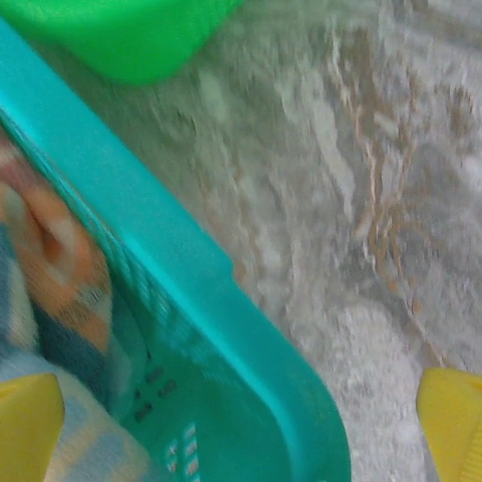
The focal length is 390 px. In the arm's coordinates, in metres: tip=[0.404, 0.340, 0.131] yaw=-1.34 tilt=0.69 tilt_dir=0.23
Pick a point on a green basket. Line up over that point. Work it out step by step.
Green basket: pixel (95, 27)
Where the gripper would land: (240, 389)
Gap right in the picture ≈ -0.051 m
Gap up in the picture ≈ 0.124 m
Picture right, in the arm's axes = (cos(yaw), sin(yaw)) = (cos(-1.34), sin(-1.34)) = (0.229, -0.973)
Picture up, in the arm's axes = (-sin(yaw), cos(yaw)) = (0.973, 0.229)
Move = gap right * picture right + gap up * picture up = -0.051 * (0.229, -0.973) + 0.124 * (0.973, 0.229) = (0.109, 0.078) m
Target = tip + move = (0.404, 0.340) + (0.109, 0.078) = (0.513, 0.418) m
Length of the move = sqrt(0.109^2 + 0.078^2) = 0.134 m
Lined up before moving (within 0.02 m)? 0.134 >= 0.02, so no
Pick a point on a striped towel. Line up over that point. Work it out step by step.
Striped towel: pixel (12, 293)
Where the gripper would land: (240, 389)
Gap right in the picture ≈ -0.070 m
Gap up in the picture ≈ 0.027 m
Picture right, in the arm's axes = (cos(yaw), sin(yaw)) = (cos(-1.34), sin(-1.34)) = (0.229, -0.973)
Picture up, in the arm's axes = (-sin(yaw), cos(yaw)) = (0.973, 0.229)
Move = gap right * picture right + gap up * picture up = -0.070 * (0.229, -0.973) + 0.027 * (0.973, 0.229) = (0.010, 0.074) m
Target = tip + move = (0.404, 0.340) + (0.010, 0.074) = (0.414, 0.414) m
Length of the move = sqrt(0.010^2 + 0.074^2) = 0.075 m
Lined up before moving (within 0.02 m)? 0.075 >= 0.02, so no
